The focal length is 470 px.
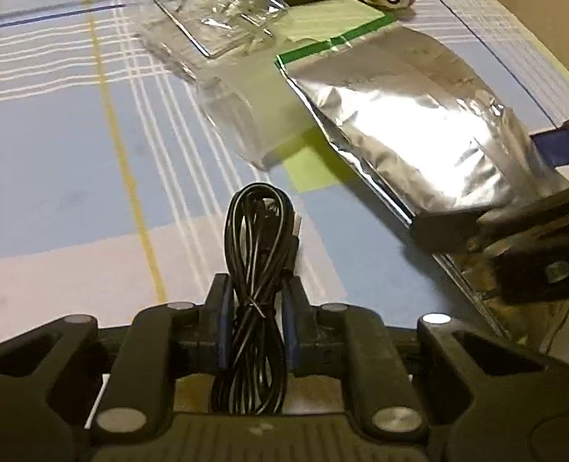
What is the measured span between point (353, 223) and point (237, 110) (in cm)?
8.5

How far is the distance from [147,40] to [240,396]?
21.8cm

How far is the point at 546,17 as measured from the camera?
79.1 cm

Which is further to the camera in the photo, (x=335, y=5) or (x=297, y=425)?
(x=335, y=5)

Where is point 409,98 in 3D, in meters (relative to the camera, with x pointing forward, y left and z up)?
(0.207, -0.058, 0.060)

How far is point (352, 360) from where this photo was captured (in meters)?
0.08

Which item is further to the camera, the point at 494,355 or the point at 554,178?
the point at 554,178

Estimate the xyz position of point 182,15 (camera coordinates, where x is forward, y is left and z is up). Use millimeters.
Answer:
(272, 64, 136)

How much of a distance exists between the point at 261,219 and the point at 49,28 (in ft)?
0.66

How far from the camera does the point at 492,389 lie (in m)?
0.07

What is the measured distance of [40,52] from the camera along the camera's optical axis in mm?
237

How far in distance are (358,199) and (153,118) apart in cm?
11.2

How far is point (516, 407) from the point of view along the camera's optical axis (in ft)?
0.20

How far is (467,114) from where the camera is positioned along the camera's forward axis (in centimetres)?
20.1

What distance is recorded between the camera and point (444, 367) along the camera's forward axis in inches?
3.23

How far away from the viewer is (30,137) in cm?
20.7

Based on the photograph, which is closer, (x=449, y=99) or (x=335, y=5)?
(x=449, y=99)
